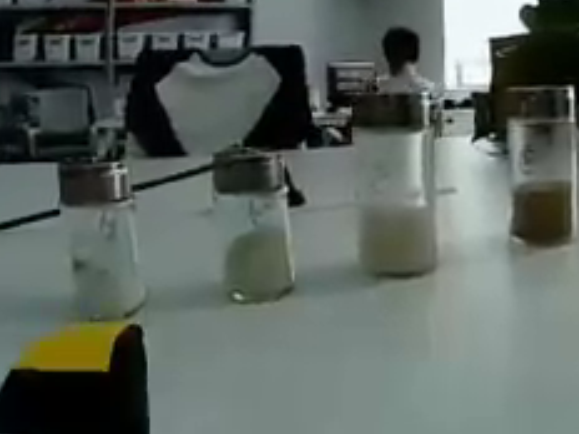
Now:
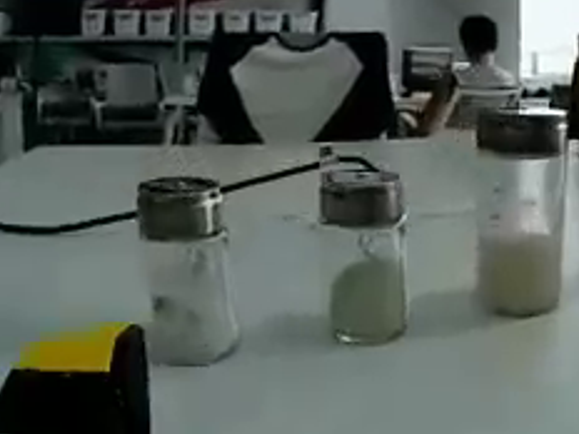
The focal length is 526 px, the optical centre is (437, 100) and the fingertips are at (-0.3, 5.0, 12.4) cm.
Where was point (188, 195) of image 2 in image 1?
[100, 165]
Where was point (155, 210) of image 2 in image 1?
[68, 179]
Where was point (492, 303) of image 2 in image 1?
[373, 266]
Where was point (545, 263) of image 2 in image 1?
[422, 230]
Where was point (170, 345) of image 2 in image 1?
[87, 302]
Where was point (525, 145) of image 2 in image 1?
[392, 120]
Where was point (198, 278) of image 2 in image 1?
[110, 243]
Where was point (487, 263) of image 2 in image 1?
[367, 230]
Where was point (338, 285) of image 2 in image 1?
[231, 251]
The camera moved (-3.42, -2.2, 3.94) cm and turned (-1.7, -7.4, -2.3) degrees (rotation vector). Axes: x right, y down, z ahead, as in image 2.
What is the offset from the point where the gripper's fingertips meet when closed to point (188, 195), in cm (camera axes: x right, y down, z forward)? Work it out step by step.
Match in image 1: (100, 165)
Lens distortion: large, but it has little effect on this depth
With the camera's turn undone = (100, 165) rotated by (1.7, 7.4, 2.3) degrees = (188, 134)
Disparity in y = 134 − 195 = -61 px
Pixels from centre = 134 − 100 = 34 px
Depth = (focal length × move down − pixels from centre × move ahead) / disparity = (526 × (-2.2) − 34 × 3.94) / (-61) = (-1157.2 − 133.96) / (-61) = -1291.16 / (-61) = 21.2 cm
Right of the camera ≈ -11.1 cm
Down from the camera ≈ 4.2 cm
Offset = (right, down, depth) − fingertips = (-11.1, 4.2, 21.2) − (-0.3, 5.0, 12.4) = (-10.8, -0.8, 8.8) cm
Between the fingers? no
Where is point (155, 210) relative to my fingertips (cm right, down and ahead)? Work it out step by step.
Match in image 1: (68, 179)
Lens distortion: large, but it has little effect on this depth
With the camera's turn undone = (68, 179) rotated by (1.7, 7.4, 2.3) degrees = (160, 145)
Disparity in y = 145 − 210 = -65 px
Pixels from centre = 145 − 100 = 45 px
Depth = (focal length × move down − pixels from centre × move ahead) / disparity = (526 × (-2.2) − 45 × 3.94) / (-65) = (-1157.2 − 177.3) / (-65) = -1334.5 / (-65) = 20.5 cm
Right of the camera ≈ -12.4 cm
Down from the camera ≈ 4.9 cm
Offset = (right, down, depth) − fingertips = (-12.4, 4.9, 20.5) − (-0.3, 5.0, 12.4) = (-12.1, -0.1, 8.1) cm
Between the fingers? no
